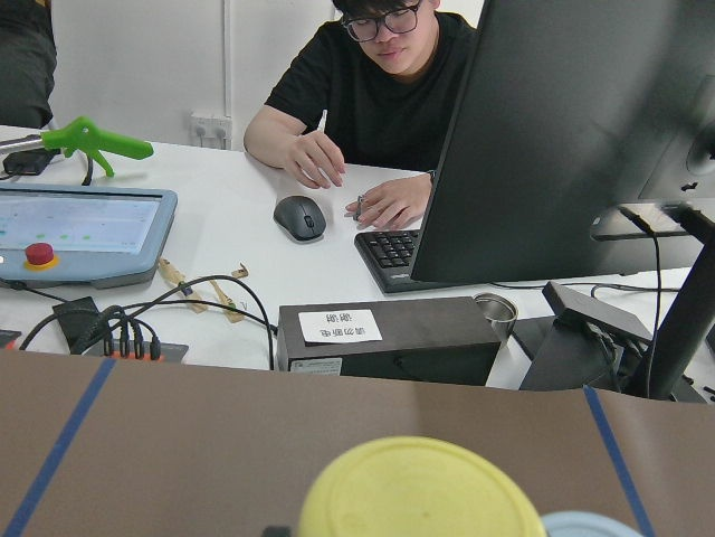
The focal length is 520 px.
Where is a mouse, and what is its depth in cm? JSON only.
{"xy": [299, 216], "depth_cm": 79.7}
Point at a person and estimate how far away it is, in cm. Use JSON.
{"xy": [370, 90], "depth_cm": 104.4}
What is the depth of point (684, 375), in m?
0.636
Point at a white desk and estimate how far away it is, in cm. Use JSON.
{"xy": [222, 264], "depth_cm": 71.2}
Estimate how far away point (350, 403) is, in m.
0.406
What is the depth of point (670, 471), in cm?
38.9
